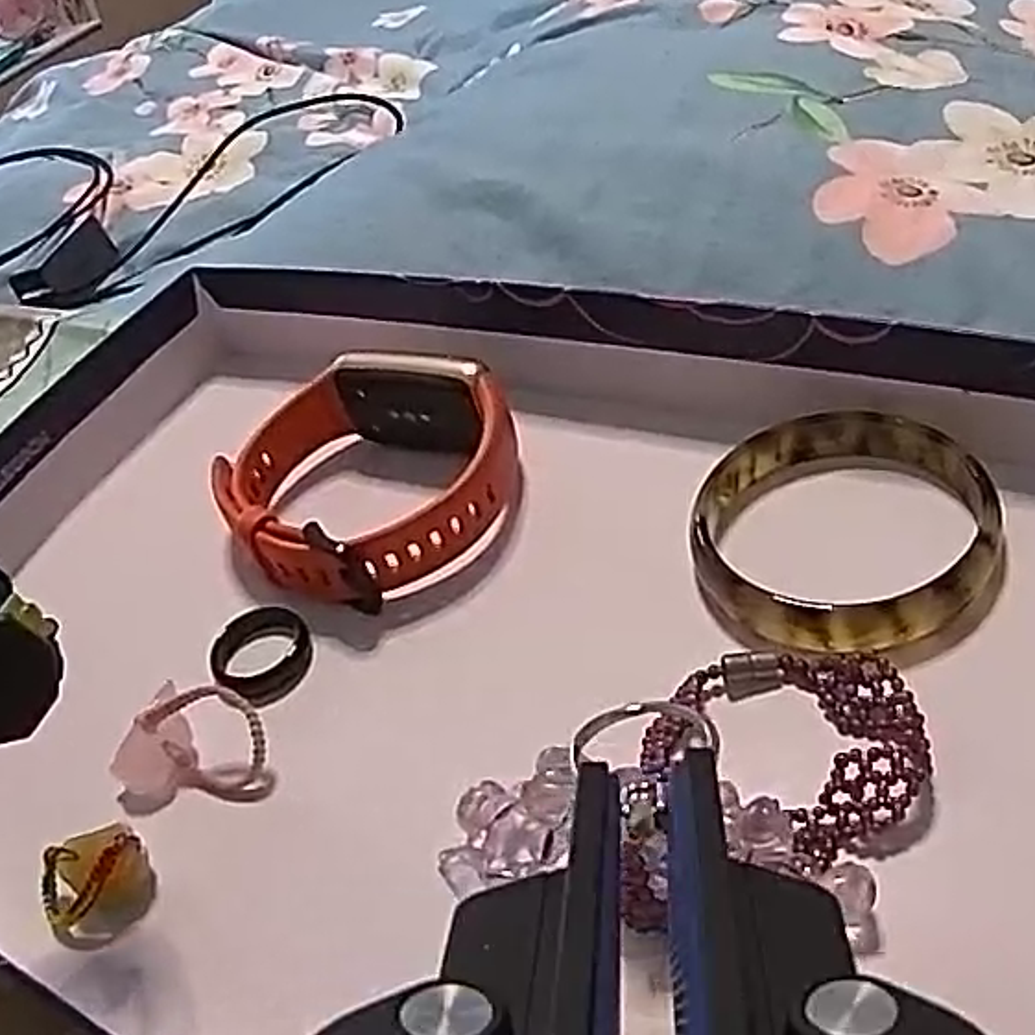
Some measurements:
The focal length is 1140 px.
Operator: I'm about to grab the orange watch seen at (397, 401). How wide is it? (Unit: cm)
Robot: 6.6
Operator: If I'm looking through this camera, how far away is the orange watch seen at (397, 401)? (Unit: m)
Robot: 0.264
